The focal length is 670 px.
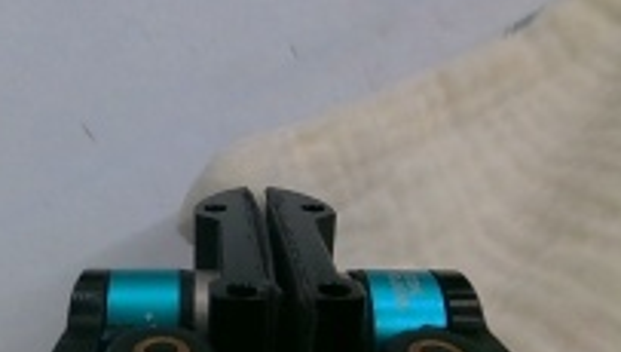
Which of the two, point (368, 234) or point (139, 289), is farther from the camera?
point (368, 234)

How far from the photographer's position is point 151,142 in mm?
172

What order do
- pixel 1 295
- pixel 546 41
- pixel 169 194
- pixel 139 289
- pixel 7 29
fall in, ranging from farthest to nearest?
pixel 546 41
pixel 7 29
pixel 169 194
pixel 1 295
pixel 139 289

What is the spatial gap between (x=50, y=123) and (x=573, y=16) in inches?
6.39

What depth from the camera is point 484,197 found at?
0.565 feet

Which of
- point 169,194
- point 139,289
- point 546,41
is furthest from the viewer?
point 546,41

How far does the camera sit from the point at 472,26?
0.22 metres

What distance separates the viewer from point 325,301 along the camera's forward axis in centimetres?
7.9

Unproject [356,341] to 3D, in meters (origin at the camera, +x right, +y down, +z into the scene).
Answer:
(0.005, 0.020, 0.081)

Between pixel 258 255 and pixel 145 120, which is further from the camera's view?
pixel 145 120

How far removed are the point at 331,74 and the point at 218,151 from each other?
4.4 centimetres

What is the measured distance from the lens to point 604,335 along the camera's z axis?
148 mm

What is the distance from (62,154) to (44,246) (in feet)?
0.09

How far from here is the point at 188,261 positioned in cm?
15.4

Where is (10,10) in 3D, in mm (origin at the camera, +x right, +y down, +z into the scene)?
(-90, -50, 190)

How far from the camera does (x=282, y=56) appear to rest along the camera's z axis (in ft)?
0.65

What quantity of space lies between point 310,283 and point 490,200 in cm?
10.0

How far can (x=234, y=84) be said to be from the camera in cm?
18.9

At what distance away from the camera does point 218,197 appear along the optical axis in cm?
11.3

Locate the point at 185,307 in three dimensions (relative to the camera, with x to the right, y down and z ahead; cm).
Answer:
(-1.6, 1.7, 8.4)

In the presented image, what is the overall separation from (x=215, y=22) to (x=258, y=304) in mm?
138

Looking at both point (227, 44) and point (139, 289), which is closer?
point (139, 289)
